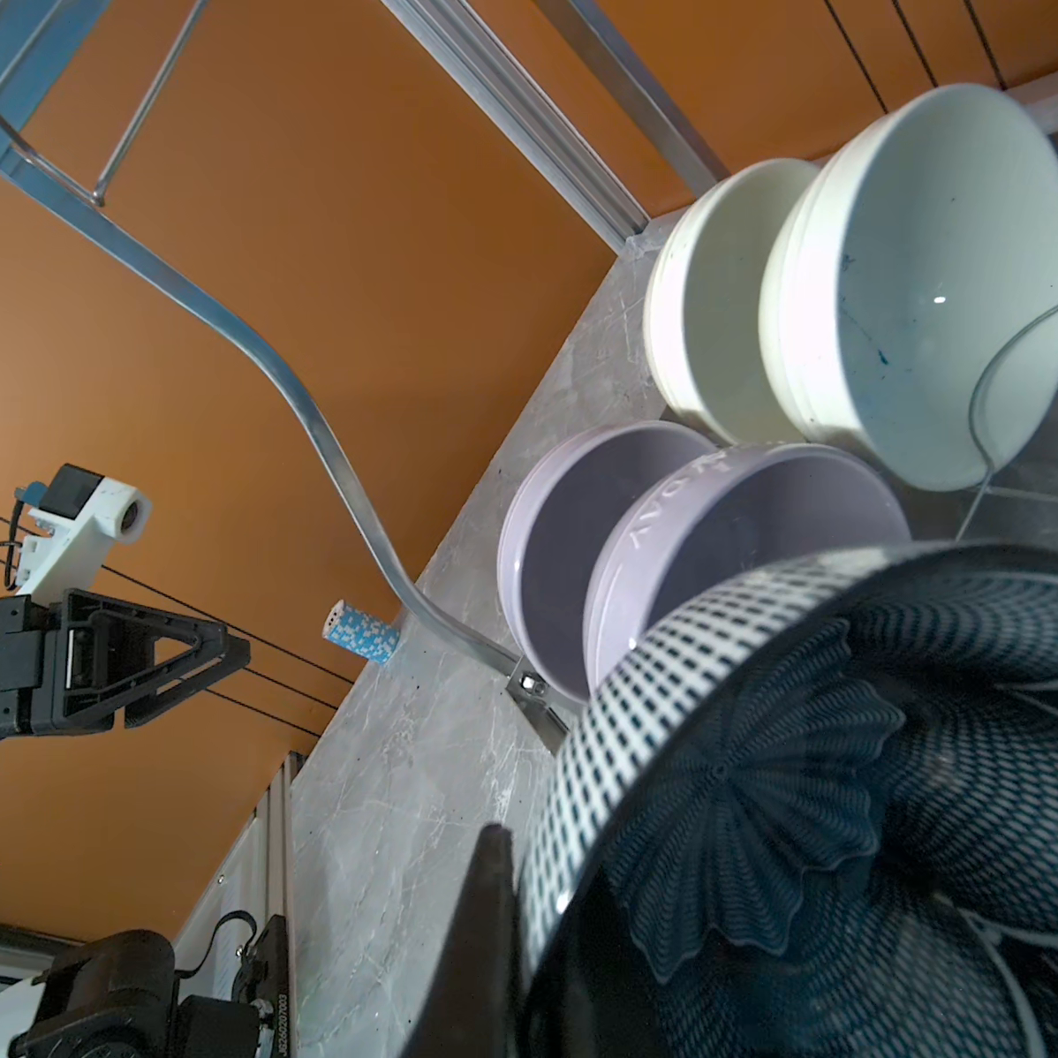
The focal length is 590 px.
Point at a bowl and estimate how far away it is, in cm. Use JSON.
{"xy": [927, 240], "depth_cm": 22.4}
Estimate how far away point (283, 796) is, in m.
0.666
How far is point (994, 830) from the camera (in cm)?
11.4
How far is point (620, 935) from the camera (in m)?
0.069
